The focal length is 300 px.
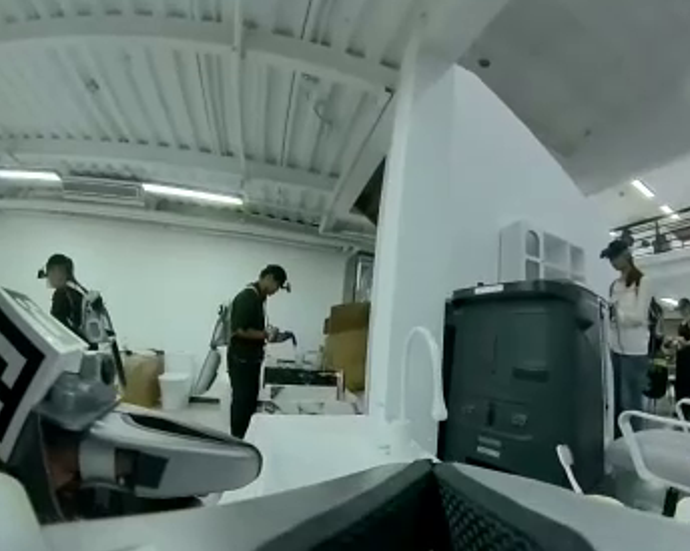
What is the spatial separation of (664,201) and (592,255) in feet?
12.60

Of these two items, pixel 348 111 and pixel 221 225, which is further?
pixel 221 225

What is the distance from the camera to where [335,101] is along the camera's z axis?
7.576 ft

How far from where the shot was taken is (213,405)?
4.06 meters

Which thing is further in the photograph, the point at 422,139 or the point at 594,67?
the point at 594,67

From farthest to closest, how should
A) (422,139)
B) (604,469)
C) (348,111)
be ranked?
1. (348,111)
2. (422,139)
3. (604,469)

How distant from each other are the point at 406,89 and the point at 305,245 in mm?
3564

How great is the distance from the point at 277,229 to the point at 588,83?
5.59 meters

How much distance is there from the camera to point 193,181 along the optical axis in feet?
12.37

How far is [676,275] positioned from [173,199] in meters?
8.24

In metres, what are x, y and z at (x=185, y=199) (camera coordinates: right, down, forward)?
(-2.307, -1.107, 4.385)

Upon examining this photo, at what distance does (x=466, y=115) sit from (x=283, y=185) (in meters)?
2.03

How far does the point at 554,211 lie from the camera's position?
2648 mm

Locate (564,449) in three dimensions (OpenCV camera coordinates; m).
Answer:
(0.306, 0.251, 0.313)

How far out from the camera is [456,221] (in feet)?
7.31

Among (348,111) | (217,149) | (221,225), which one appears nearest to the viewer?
(348,111)

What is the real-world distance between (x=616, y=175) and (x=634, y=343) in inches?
210.57

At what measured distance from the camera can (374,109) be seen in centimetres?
213.6

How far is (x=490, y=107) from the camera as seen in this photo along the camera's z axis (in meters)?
2.64

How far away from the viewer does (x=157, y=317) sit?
431.7 centimetres

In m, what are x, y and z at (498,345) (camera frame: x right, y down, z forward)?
(0.530, 0.242, 0.945)

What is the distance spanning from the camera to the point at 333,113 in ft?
8.04

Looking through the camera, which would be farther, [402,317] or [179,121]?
[179,121]
